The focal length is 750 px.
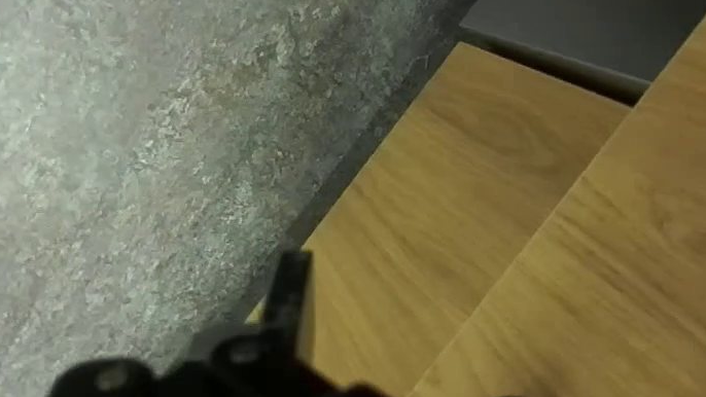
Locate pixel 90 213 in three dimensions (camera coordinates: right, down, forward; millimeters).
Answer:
(-336, 19, 974)

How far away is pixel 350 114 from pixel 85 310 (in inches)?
17.49

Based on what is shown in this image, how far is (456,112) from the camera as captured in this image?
2.783 feet

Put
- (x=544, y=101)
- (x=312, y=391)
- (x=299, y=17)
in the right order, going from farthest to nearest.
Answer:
(x=299, y=17) > (x=544, y=101) > (x=312, y=391)

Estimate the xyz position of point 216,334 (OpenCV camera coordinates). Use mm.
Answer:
(-191, 191, 1069)

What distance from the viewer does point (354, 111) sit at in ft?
3.382

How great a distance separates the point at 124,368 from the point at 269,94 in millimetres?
894

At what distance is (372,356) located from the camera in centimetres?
73.0

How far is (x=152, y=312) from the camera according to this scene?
1.066 meters

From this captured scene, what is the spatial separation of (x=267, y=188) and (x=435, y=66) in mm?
289

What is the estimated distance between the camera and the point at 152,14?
2.942 ft

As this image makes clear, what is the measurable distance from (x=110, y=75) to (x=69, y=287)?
29.4cm

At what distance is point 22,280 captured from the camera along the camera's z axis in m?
0.979

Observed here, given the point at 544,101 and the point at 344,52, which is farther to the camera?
the point at 344,52

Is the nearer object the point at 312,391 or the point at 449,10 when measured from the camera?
the point at 312,391

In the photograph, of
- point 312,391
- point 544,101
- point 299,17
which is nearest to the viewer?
point 312,391

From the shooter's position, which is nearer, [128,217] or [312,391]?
[312,391]

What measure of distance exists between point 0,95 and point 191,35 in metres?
0.230

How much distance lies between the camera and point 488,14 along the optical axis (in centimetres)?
88.1

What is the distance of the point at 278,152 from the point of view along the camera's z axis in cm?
102.6

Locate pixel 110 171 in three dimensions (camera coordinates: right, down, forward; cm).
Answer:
(-30.6, -3.5, 96.1)

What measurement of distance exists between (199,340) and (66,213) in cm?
25.5

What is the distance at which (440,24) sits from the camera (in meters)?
1.017
